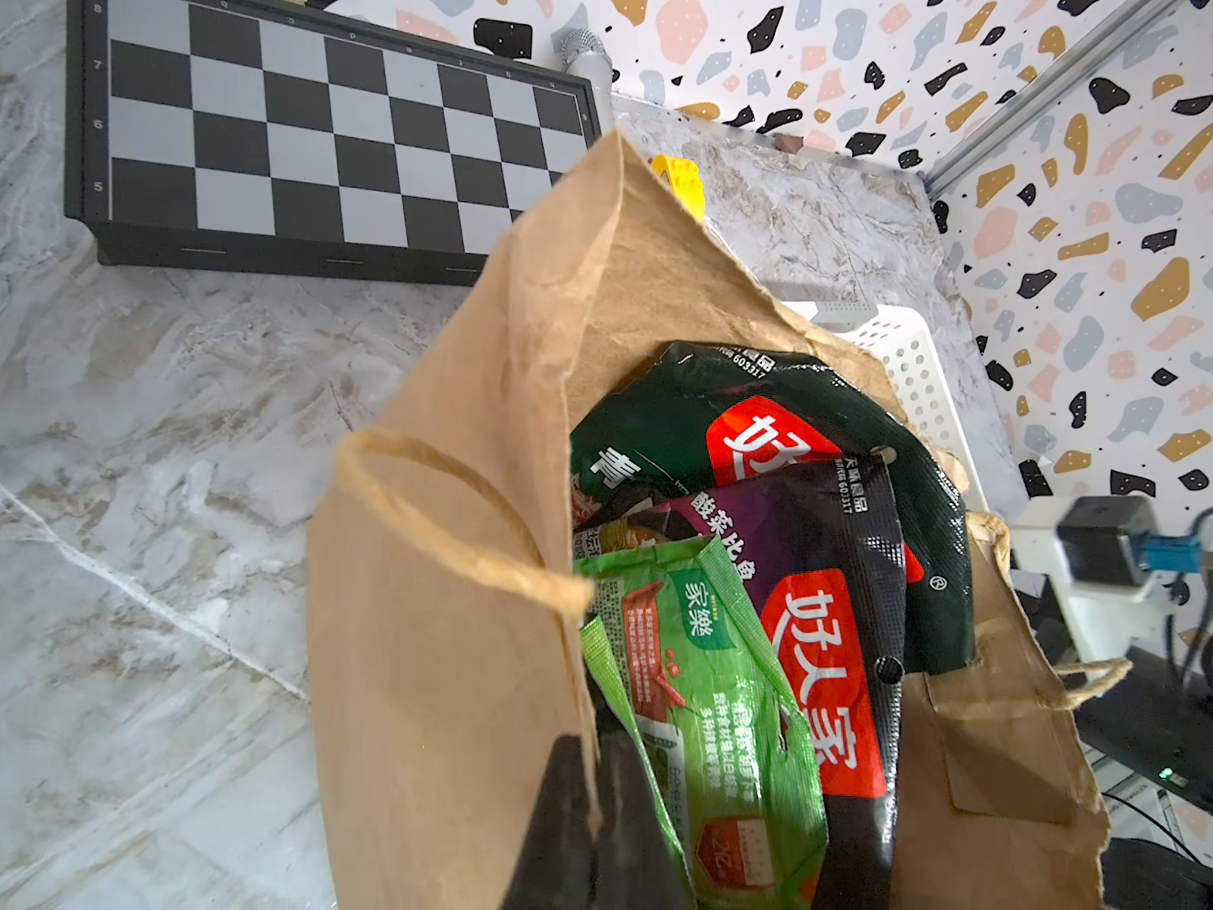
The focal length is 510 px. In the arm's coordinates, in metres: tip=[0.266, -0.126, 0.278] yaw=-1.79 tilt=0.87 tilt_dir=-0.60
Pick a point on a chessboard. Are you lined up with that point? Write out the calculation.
Chessboard: pixel (321, 135)
Where the gripper would land if it went straight down: (432, 684)
Offset right in the image ≈ -0.108 m
Offset up in the image ≈ 0.328 m
Image right, in the arm's axes = (cos(yaw), sin(yaw)) = (cos(-1.79), sin(-1.79)) = (-0.217, -0.976)
Image up, in the arm's axes = (-sin(yaw), cos(yaw)) = (0.976, -0.217)
Move = offset right × image right + offset up × image up = -0.108 × (-0.217, -0.976) + 0.328 × (0.976, -0.217) = (0.344, 0.034) m
New position = tip + move = (0.266, -0.126) + (0.344, 0.034) = (0.610, -0.092) m
Distance to move = √(0.344² + 0.034²) = 0.346 m
Lined up (within 0.02 m)? 0.346 ≥ 0.02, so no
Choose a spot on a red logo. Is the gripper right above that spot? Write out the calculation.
Red logo: pixel (758, 439)
Where the gripper would land if it went straight down: (432, 684)
Offset right in the image ≈ 0.099 m
Offset up in the image ≈ 0.096 m
Image right, in the arm's axes = (cos(yaw), sin(yaw)) = (cos(-1.79), sin(-1.79)) = (-0.217, -0.976)
Image up, in the arm's axes = (-sin(yaw), cos(yaw)) = (0.976, -0.217)
Move = offset right × image right + offset up × image up = 0.099 × (-0.217, -0.976) + 0.096 × (0.976, -0.217) = (0.072, -0.117) m
New position = tip + move = (0.266, -0.126) + (0.072, -0.117) = (0.338, -0.243) m
Distance to move = √(0.072² + (-0.117)²) = 0.137 m
Lined up (within 0.02 m)? 0.137 ≥ 0.02, so no
